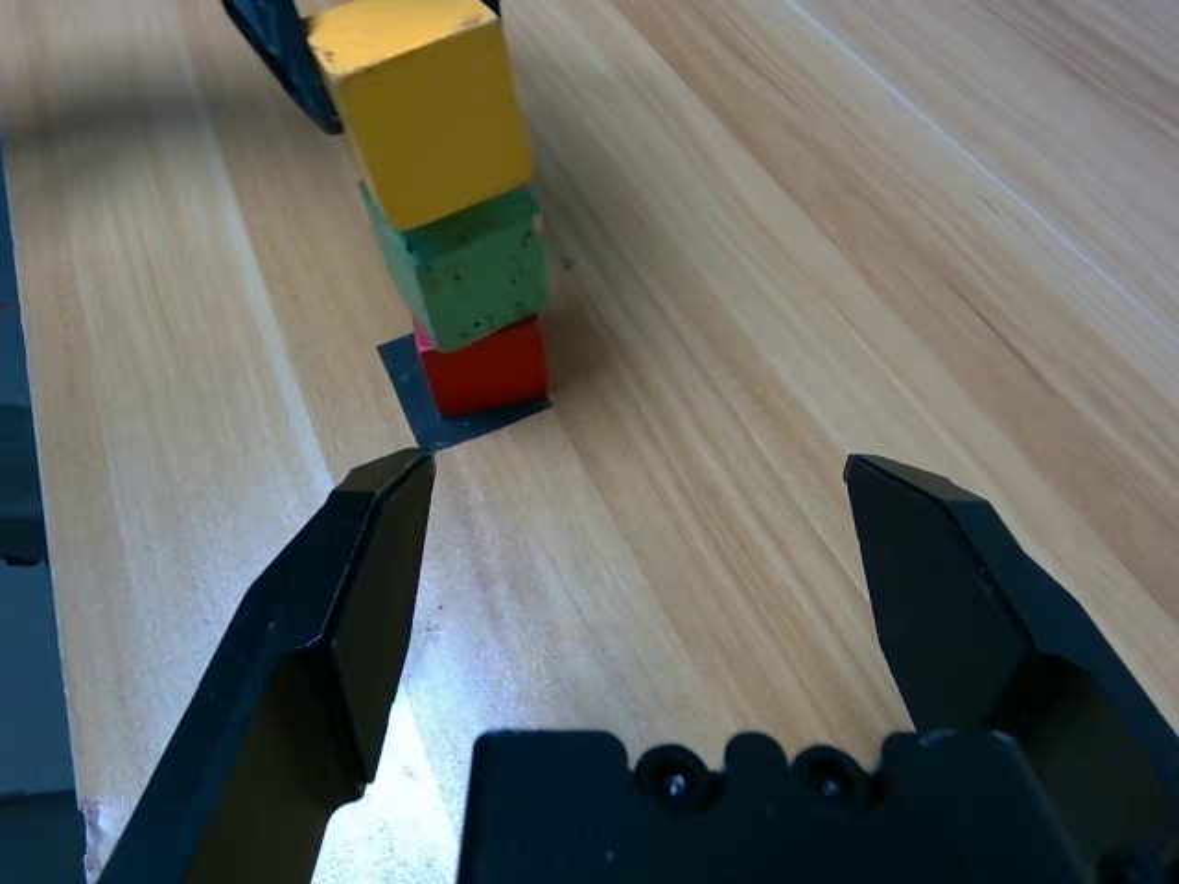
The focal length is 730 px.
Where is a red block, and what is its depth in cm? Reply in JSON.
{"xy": [483, 365], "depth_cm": 23.5}
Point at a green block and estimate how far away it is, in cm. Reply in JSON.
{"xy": [463, 267], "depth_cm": 19.8}
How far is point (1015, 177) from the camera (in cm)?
30.2
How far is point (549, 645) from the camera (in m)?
0.21
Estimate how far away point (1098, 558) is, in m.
0.22
